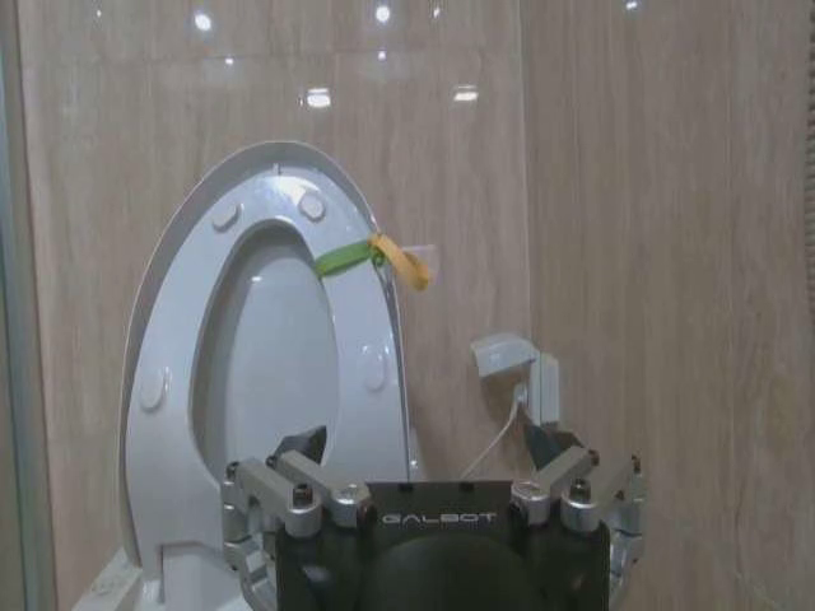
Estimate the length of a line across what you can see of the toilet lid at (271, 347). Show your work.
True span ≈ 37.7 cm
Edges: (125, 360), (399, 336)
Span in pixels = √((399 - 125)² + (360 - 336)²) = 275 px
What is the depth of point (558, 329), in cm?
78.7
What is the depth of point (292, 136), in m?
0.889
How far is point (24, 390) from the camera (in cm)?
85.5
